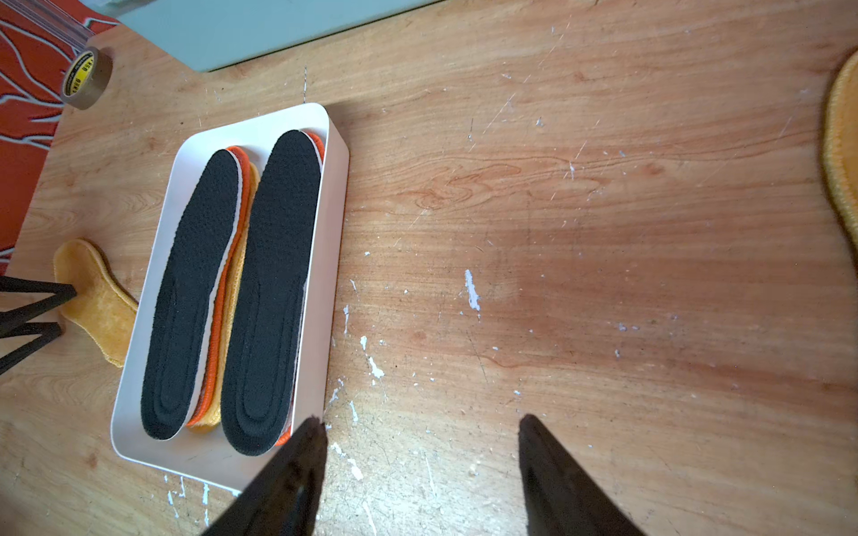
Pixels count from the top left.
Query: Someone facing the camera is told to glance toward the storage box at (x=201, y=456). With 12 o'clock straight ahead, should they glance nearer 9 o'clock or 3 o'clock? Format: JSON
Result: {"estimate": "3 o'clock"}
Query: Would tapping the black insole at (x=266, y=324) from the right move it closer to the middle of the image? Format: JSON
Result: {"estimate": "no"}
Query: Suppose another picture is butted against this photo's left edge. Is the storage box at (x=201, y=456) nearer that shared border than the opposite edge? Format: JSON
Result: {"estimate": "yes"}
